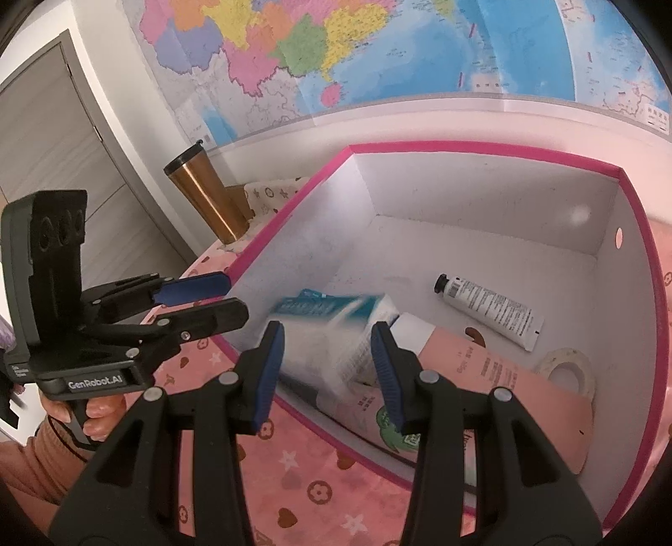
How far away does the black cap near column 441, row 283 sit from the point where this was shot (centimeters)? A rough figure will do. 21 cm.
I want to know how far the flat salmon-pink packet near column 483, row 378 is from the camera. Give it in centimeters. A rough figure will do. 11 cm.
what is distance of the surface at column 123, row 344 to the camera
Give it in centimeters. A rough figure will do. 10 cm.
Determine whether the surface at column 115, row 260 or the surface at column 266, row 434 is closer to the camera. The surface at column 266, row 434.
